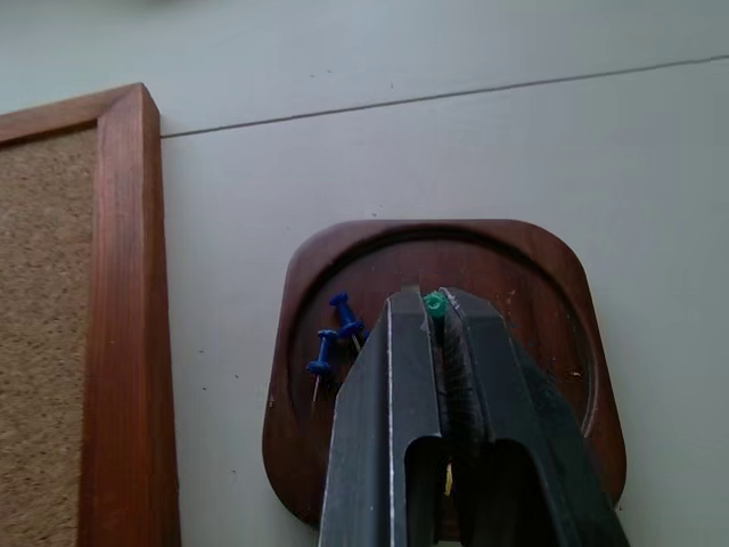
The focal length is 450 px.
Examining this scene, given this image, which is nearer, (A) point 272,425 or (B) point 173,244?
(A) point 272,425

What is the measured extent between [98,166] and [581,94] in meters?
0.199

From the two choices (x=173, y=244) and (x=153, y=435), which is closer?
(x=153, y=435)

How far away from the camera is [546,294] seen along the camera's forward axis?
13.5 centimetres

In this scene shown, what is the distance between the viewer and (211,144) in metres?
0.183

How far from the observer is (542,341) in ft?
0.421

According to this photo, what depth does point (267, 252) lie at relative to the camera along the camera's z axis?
0.517ft

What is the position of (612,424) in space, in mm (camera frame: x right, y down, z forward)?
(65, 39, 114)

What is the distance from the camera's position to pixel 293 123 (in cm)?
18.8

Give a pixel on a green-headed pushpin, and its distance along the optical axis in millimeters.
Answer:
(433, 304), 88 millimeters

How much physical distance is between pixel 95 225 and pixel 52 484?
8.3cm

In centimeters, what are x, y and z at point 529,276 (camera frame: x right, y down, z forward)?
(5.3, 0.1, 13.9)

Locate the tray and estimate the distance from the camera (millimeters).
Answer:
(535,255), 139 millimeters

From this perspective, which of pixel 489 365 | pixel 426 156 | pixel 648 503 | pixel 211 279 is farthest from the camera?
pixel 426 156

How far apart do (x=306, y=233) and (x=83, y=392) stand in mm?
85

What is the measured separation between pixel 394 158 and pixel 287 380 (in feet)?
0.319

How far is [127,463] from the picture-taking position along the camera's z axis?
117 mm

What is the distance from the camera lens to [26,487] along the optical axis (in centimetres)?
11.7

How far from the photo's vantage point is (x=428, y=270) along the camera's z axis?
14.3 cm
